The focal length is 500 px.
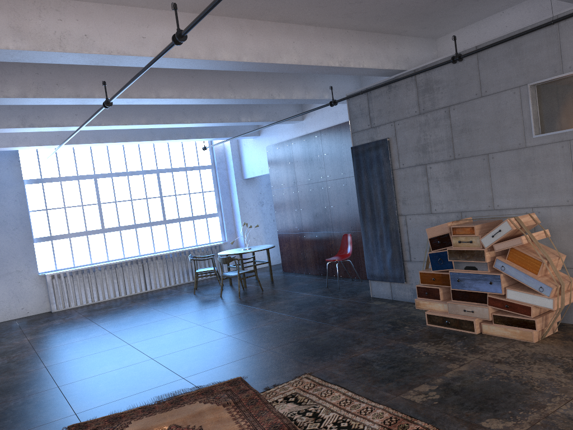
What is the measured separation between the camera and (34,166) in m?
11.2

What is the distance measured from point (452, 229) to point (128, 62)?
4.04m

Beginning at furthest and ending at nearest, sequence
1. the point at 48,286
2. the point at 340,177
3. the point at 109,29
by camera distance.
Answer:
1. the point at 48,286
2. the point at 340,177
3. the point at 109,29

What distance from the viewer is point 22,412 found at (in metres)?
5.08

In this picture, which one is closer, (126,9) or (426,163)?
(126,9)

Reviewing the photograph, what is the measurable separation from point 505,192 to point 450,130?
1122 millimetres

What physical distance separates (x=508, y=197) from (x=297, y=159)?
605 centimetres

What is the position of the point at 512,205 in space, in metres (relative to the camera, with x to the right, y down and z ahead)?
(2.46, -0.24, 5.93)

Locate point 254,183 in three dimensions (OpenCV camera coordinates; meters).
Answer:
(-1.47, -1.17, 13.79)

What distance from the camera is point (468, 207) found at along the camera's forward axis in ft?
21.2

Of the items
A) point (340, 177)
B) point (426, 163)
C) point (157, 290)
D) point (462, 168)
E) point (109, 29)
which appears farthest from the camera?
point (157, 290)

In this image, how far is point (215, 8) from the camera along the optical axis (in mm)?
5422

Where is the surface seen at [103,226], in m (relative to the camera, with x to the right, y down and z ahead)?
(-4.92, 0.02, 11.97)

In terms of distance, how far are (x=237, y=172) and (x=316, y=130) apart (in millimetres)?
3649

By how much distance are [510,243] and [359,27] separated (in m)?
3.54

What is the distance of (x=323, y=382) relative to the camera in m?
4.74

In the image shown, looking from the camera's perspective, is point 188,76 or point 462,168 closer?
point 462,168

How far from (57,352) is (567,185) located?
284 inches

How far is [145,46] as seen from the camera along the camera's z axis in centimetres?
516

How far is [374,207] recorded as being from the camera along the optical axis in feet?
25.8

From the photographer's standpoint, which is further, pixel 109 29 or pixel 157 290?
pixel 157 290

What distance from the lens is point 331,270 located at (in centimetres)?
1081

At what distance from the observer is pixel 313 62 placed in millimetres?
6381
